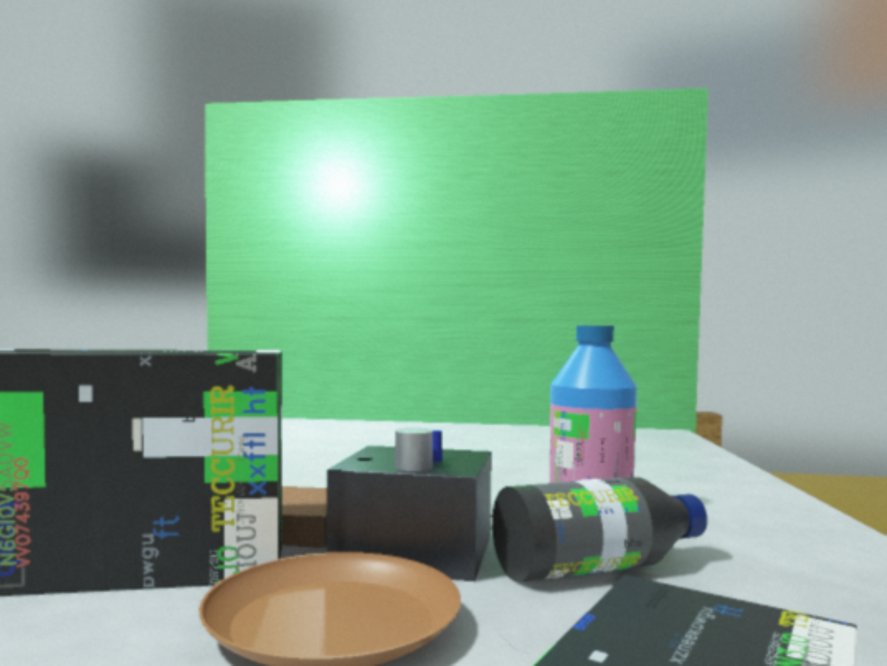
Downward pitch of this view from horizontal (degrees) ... 0 degrees
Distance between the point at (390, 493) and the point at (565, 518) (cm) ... 10.9 cm
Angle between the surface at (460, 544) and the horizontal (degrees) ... 90 degrees
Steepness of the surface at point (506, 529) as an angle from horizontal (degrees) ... 90 degrees
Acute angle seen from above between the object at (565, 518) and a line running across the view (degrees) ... 21 degrees
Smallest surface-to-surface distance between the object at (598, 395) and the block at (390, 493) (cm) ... 6.7 cm
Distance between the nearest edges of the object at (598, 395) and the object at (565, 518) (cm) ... 4.3 cm
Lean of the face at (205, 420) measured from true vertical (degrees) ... 0 degrees
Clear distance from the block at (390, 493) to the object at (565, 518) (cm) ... 0.6 cm
